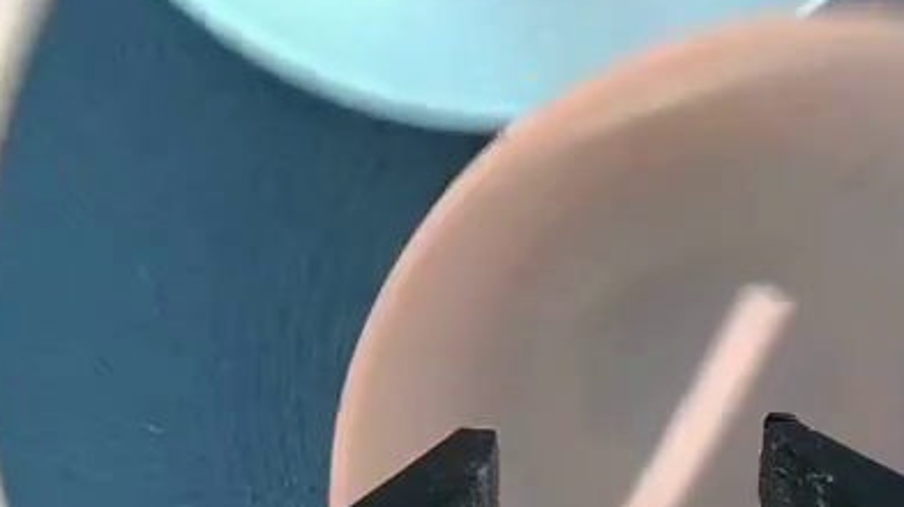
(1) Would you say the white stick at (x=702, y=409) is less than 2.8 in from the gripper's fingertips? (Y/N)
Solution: N
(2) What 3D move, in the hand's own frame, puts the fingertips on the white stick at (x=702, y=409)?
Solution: right by 1.0 in, then down by 1.5 in, then forward by 3.2 in
